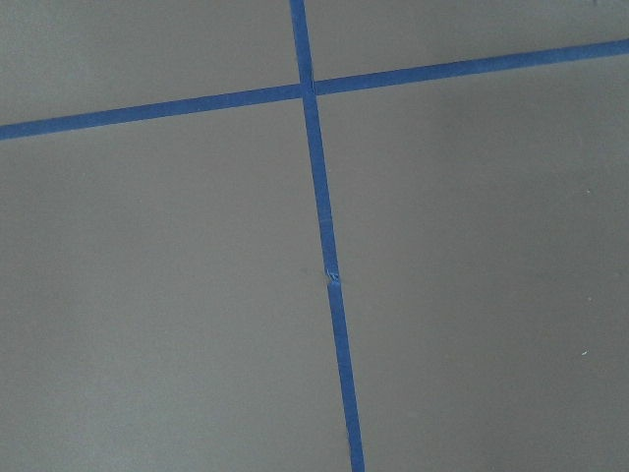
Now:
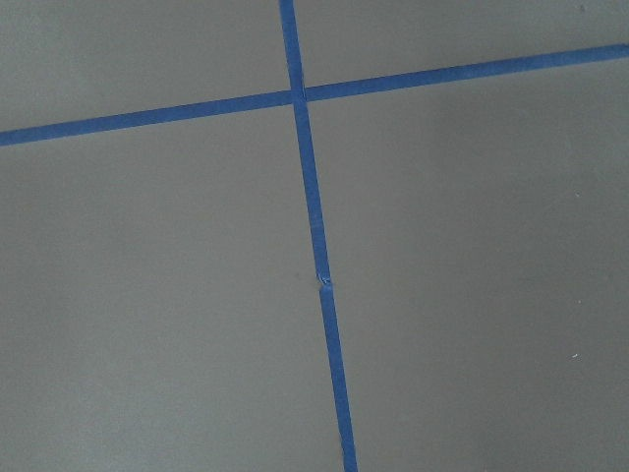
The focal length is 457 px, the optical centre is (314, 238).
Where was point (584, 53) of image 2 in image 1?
[596, 47]
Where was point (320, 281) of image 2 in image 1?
[329, 277]
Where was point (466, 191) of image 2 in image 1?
[476, 186]
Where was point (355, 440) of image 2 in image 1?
[362, 435]
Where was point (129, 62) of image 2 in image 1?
[137, 55]
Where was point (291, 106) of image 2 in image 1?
[300, 100]
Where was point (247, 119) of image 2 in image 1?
[255, 113]
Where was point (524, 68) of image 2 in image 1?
[535, 62]
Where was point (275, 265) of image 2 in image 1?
[283, 260]
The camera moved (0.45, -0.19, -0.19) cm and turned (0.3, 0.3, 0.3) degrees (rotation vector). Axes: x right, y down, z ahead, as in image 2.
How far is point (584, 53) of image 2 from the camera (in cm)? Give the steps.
Same point in image 1: (596, 47)
Lens distortion: small
Corrected for the turn = (596, 47) rotated by (-0.3, -0.3, -0.3) degrees = (591, 49)
Shift in x = 591 - 584 = 7 px, too small to triangulate
Depth ≈ 33.0 cm
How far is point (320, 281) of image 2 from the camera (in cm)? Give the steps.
Same point in image 1: (329, 277)
Lens distortion: small
Corrected for the turn = (329, 277) rotated by (-0.3, -0.3, -0.3) degrees = (327, 279)
Shift in x = 327 - 320 = 7 px, too small to triangulate
Depth ≈ 34.4 cm
